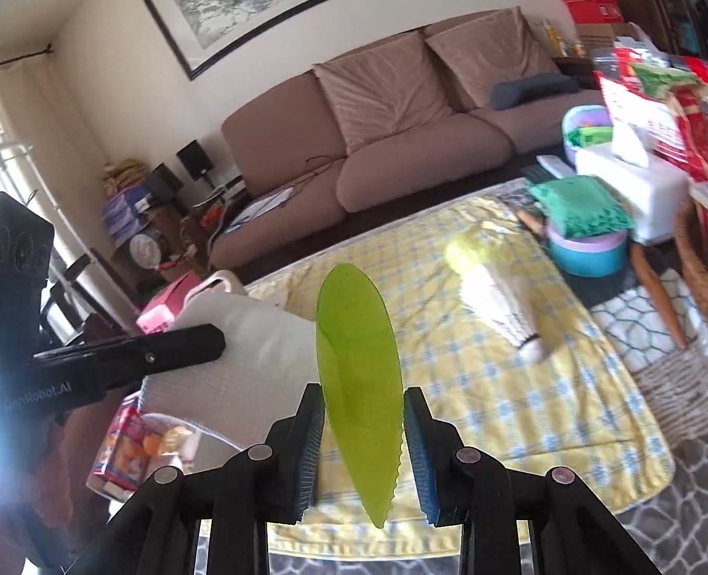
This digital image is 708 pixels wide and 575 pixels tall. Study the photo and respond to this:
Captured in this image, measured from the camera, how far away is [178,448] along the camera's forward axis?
0.355 m

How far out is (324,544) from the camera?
214mm

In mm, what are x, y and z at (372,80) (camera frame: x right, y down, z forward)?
(76, -960, 1252)

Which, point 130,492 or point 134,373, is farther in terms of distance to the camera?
point 130,492

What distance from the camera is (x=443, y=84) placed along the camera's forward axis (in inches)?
48.98

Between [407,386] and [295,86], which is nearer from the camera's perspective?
[407,386]

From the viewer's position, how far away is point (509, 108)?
997 mm

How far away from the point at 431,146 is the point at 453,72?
618 millimetres

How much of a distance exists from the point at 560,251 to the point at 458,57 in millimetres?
1352

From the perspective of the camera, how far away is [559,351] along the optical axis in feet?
0.839

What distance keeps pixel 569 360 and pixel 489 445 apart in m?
0.110

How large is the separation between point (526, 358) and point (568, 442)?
0.093 meters

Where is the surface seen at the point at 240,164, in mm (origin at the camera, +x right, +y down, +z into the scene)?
(-631, -696, 1616)

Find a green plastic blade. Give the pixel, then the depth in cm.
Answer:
(357,379), 11.8 cm

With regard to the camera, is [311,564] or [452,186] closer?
[311,564]

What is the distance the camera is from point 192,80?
1.455 metres

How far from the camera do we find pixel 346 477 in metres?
0.265

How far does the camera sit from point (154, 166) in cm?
173.2
